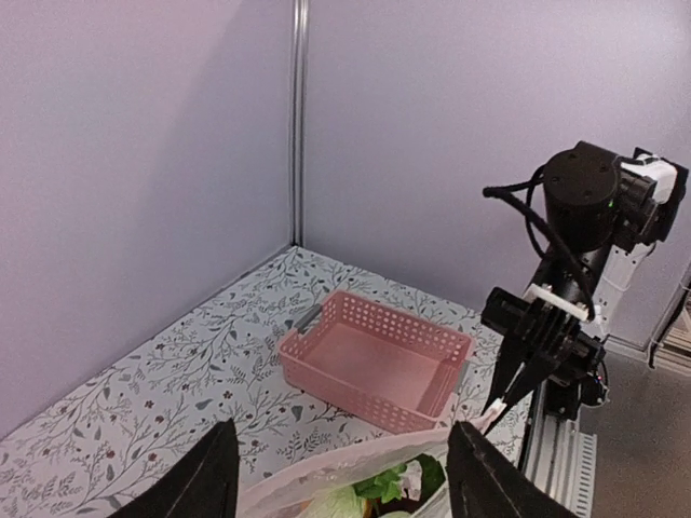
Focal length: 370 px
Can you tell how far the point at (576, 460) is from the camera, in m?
The point at (576, 460) sits about 0.464 m away.
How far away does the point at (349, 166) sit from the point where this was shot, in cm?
Maybe 91.5 cm.
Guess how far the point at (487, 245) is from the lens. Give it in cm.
Its depth is about 80.4 cm.
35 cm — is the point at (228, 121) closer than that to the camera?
No
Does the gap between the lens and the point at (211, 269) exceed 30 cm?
Yes
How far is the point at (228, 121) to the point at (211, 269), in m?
Around 0.336 m, point to point.
